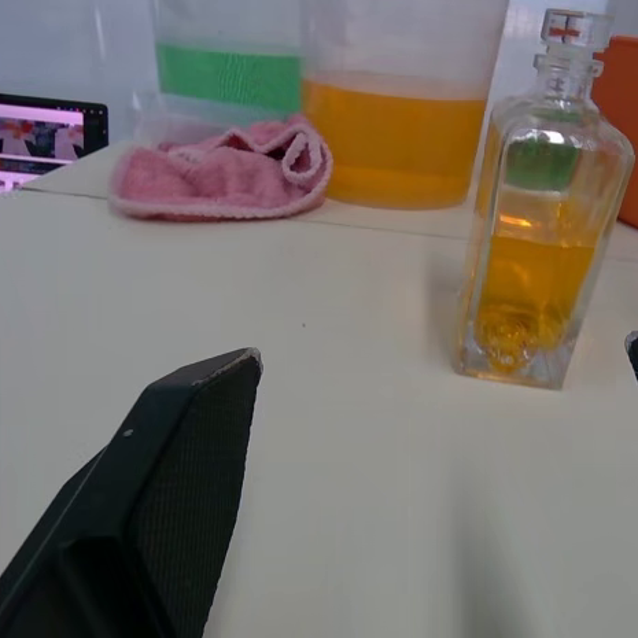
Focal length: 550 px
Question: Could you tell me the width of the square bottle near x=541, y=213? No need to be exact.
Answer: 6 cm

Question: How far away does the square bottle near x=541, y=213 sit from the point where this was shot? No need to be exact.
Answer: 23 cm

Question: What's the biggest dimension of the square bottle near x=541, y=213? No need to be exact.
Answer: 16 cm

